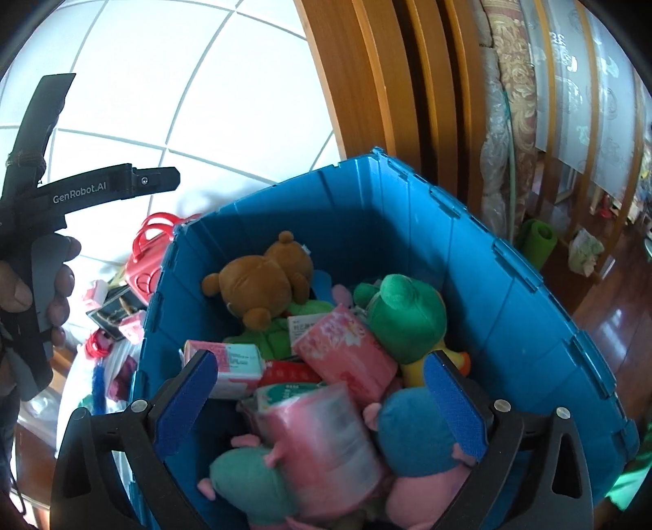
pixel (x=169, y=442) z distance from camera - 6.1 cm
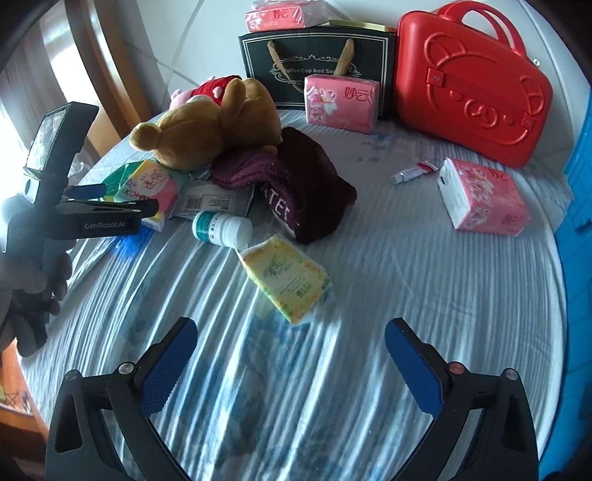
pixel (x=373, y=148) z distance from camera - 30.7 cm
